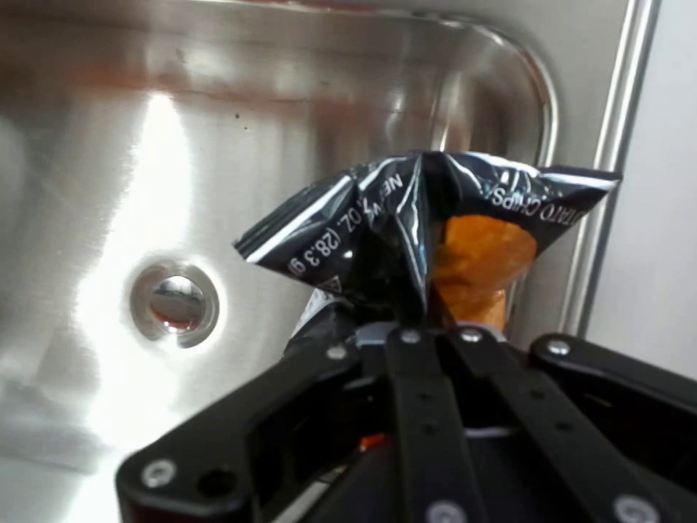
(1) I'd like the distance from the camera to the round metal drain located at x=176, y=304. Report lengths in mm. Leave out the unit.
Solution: 366
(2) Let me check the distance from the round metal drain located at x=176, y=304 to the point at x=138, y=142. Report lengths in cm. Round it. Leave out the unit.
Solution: 11
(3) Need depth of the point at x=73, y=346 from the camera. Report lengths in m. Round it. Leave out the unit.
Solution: 0.37
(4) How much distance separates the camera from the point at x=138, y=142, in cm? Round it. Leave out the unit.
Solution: 36
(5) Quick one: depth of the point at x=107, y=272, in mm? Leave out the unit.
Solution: 367
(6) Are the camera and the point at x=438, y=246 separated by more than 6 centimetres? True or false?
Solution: True
